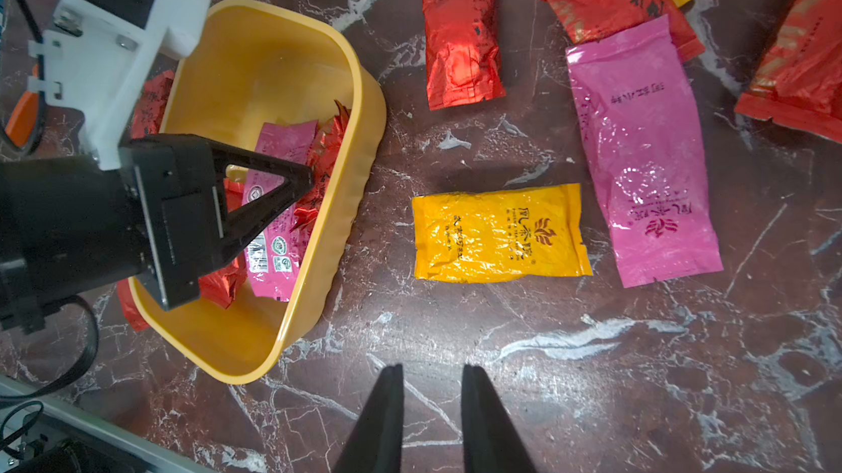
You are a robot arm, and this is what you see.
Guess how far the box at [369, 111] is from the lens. 0.231 metres
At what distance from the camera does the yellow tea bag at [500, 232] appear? 0.214 metres
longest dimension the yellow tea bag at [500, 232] 0.106 metres
